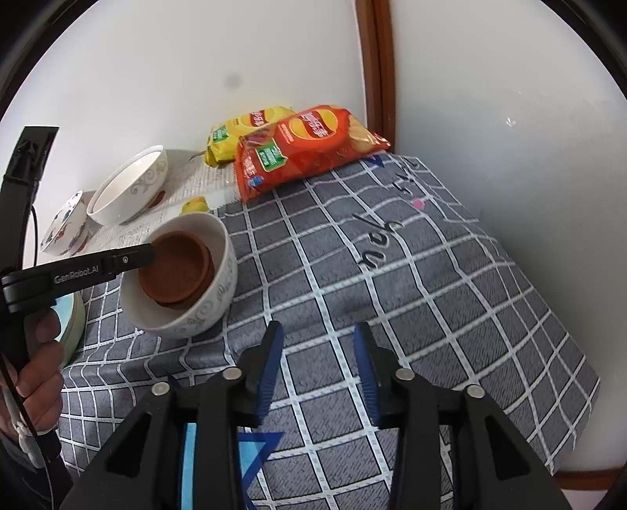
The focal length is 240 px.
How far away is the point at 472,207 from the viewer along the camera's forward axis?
1.123 feet

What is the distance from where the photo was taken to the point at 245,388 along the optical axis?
72 mm

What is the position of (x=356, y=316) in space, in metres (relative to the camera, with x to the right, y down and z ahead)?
(0.030, 0.039, 0.192)

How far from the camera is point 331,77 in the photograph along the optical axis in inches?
15.79

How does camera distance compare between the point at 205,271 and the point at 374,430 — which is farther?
the point at 205,271

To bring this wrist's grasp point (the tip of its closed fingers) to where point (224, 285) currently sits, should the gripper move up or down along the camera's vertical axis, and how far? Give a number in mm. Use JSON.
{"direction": "up", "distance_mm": 23}

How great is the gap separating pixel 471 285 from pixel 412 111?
388 millimetres

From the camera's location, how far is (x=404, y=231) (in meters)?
0.215

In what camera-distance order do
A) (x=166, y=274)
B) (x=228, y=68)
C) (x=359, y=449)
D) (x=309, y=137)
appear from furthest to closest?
(x=228, y=68) > (x=309, y=137) > (x=166, y=274) > (x=359, y=449)

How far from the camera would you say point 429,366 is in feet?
0.516

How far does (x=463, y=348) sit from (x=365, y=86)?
1.787 ft

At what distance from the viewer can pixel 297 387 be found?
16.4 cm

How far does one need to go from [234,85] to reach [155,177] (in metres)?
0.241

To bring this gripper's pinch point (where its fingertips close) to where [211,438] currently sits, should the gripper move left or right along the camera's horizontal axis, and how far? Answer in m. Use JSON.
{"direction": "left", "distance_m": 0.029}

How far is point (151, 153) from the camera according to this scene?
1.220 ft

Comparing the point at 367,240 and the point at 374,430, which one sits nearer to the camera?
the point at 374,430

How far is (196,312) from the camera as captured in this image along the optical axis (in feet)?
0.504

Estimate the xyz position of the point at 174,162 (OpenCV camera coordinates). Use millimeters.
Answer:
(-320, -232, 430)

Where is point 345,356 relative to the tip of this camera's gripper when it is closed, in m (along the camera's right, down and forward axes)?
(0.019, 0.031, 0.044)

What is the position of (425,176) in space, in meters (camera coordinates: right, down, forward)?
(0.164, -0.139, 0.327)

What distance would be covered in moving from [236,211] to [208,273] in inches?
4.76

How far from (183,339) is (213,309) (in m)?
0.067

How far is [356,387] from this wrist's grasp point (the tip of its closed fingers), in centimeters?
6.4

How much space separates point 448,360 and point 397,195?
190 millimetres

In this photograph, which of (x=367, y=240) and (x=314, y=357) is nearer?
(x=314, y=357)

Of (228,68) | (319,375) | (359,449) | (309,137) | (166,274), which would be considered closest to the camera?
(359,449)

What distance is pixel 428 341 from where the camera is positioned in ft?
0.553
